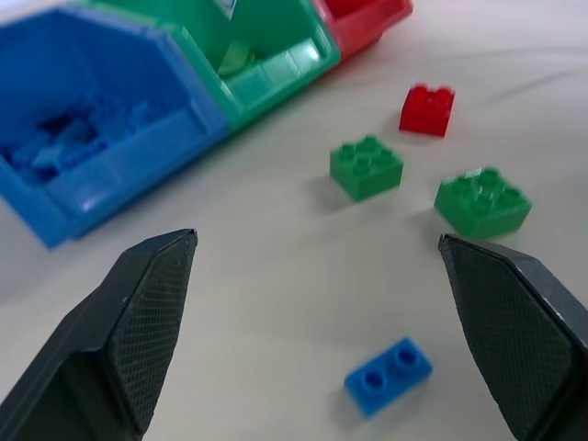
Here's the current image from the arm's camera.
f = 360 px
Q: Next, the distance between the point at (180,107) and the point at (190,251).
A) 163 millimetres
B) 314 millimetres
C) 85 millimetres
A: A)
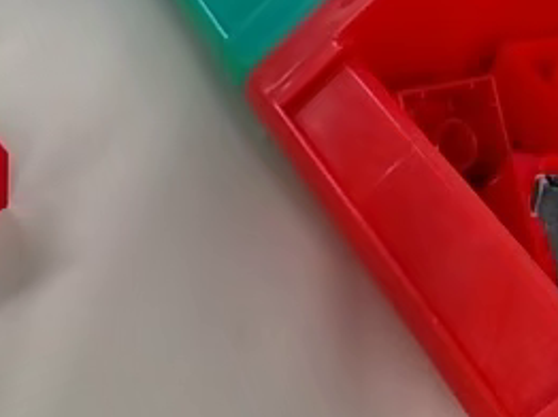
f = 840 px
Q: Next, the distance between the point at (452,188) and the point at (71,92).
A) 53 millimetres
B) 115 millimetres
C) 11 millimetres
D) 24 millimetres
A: B)
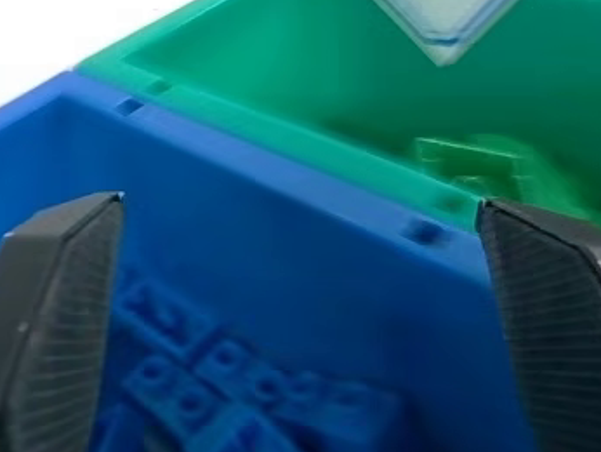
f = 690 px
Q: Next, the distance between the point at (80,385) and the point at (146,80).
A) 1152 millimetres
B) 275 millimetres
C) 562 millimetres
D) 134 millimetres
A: D)
